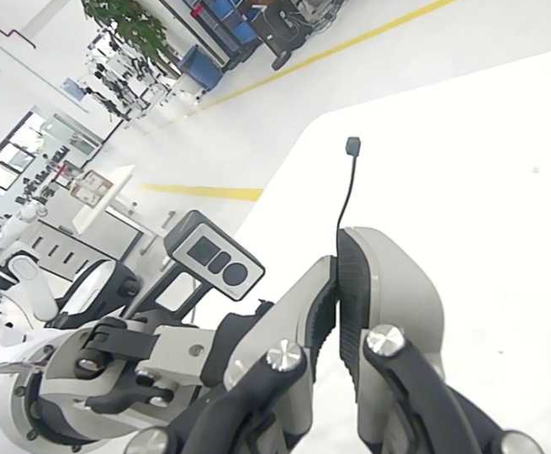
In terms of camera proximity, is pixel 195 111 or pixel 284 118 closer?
pixel 284 118

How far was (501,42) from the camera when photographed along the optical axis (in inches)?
63.03

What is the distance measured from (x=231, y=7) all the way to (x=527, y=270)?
4629 mm

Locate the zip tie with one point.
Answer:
(346, 196)

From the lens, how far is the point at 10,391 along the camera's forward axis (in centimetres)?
23.1

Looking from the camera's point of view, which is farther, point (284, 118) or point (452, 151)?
point (284, 118)

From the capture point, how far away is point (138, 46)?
198.75 inches

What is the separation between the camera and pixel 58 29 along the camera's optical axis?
5.811 metres

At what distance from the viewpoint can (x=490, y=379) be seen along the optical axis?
0.829 ft

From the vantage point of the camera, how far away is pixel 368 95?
220.8cm

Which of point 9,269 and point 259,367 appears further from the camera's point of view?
point 9,269

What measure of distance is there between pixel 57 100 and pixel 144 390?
6.755 m

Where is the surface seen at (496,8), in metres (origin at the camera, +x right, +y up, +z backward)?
(1.109, 1.081, -1.770)

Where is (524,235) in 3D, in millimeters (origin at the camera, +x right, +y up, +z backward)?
(220, -8, -297)

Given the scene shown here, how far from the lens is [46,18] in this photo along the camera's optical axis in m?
5.747

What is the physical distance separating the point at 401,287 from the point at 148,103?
6122 mm

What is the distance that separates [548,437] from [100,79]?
21.130ft

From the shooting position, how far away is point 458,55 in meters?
1.778
